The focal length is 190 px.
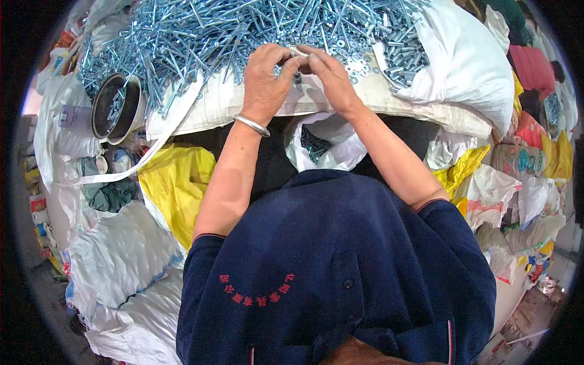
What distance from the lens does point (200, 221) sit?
0.917 ft

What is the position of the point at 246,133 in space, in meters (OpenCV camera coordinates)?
(-0.082, -0.070, 0.266)

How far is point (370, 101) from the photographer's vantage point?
0.376m

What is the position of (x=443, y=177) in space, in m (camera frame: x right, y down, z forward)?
(0.635, -0.014, 0.658)

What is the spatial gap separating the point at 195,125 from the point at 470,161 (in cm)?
99.5

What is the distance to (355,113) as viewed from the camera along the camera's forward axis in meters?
0.283

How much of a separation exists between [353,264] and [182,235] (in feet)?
1.590

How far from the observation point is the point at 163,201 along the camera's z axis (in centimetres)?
44.0

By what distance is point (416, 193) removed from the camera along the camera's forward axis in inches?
11.33

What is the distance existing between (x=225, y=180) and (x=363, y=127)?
0.235 metres

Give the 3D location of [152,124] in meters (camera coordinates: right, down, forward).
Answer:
(-0.395, -0.148, 0.361)

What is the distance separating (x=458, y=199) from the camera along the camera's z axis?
18.23 inches

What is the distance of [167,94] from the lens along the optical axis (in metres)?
0.350

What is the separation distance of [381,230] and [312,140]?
0.661 meters

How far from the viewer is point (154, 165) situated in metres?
0.474

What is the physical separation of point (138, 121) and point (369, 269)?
1.987 feet

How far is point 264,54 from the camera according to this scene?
0.216 m

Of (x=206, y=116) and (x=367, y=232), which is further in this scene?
(x=206, y=116)

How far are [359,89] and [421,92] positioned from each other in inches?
5.79
